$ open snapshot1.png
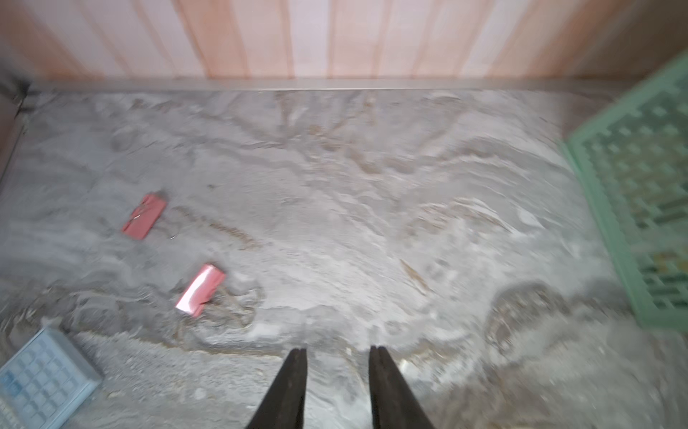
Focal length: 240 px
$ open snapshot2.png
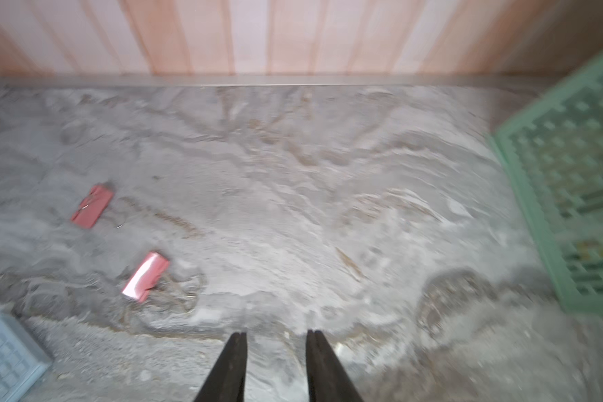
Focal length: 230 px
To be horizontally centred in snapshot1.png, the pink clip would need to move right.
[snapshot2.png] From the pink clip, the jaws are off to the right as seen in the photo.
